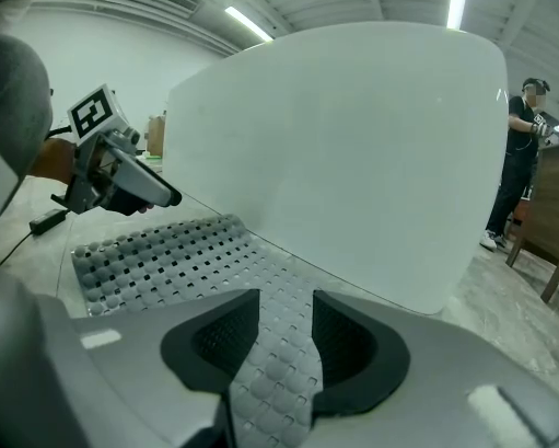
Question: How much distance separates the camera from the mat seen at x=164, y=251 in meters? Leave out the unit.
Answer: 0.271

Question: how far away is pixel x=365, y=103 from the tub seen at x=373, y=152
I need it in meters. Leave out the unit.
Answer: 0.098

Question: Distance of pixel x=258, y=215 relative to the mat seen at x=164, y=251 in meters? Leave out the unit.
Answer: 0.251

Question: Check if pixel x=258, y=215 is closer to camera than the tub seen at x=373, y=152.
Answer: No

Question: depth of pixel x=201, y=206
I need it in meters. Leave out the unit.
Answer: 0.613

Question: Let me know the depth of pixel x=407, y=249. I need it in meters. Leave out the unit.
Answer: 0.268

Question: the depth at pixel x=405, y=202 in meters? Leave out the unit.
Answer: 0.254

